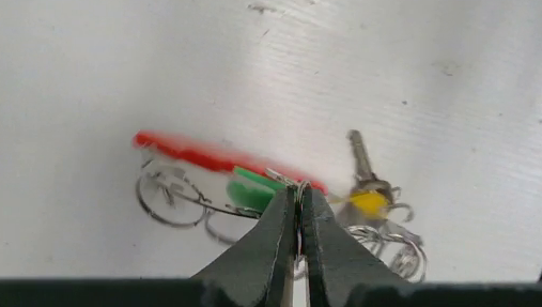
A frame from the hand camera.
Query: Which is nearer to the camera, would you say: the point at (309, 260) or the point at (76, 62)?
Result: The point at (309, 260).
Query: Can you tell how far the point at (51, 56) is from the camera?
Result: 0.256 metres.
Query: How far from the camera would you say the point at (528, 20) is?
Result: 0.270 metres.
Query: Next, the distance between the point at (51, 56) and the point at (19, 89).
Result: 0.025 metres.
